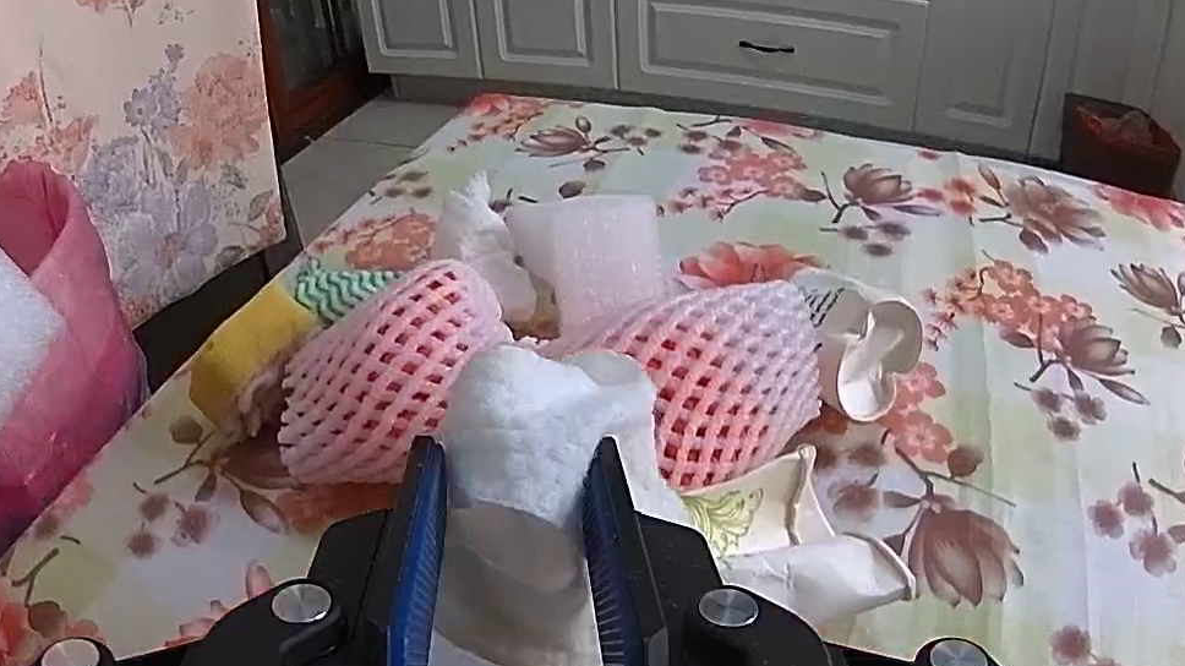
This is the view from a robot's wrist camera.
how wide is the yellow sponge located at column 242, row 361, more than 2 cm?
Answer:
Yes.
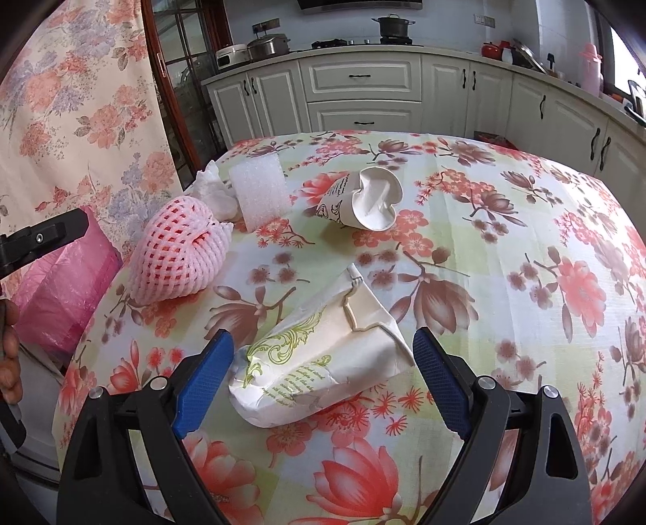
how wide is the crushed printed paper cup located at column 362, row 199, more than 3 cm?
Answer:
Yes.
